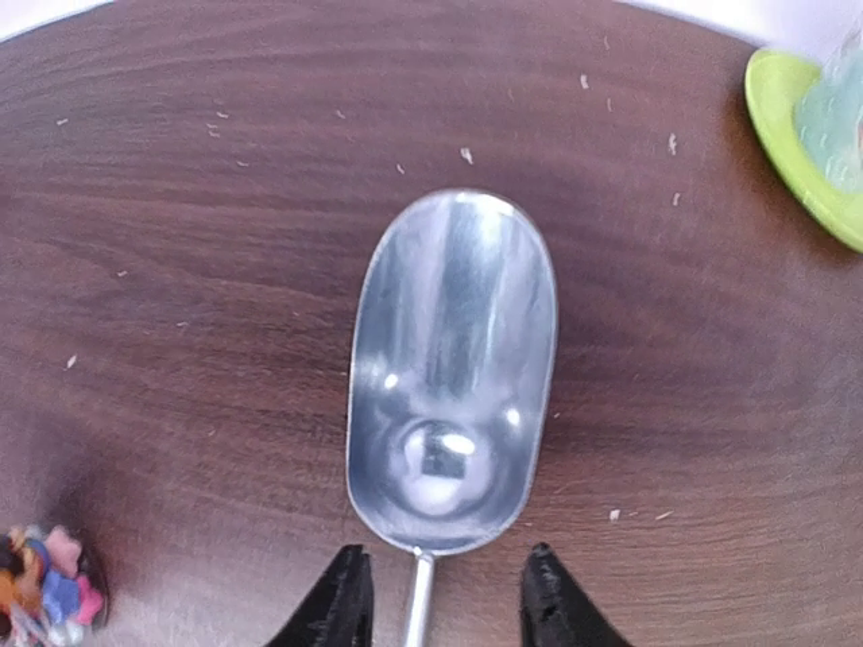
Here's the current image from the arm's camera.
**Question:** With respect to the picture, does the scoop located at (456, 316) head down or up to reach the green saucer located at (780, 77)?
**Answer:** up

**Question:** For a robot that picked up the green saucer located at (780, 77), which way would it carry it to reach the scoop located at (456, 316), left or right in the frame?
**Answer:** left

**Question:** Looking at the scoop located at (456, 316), would the green saucer located at (780, 77) have to come closer to the camera or go farther from it to end up there?
**Answer:** closer

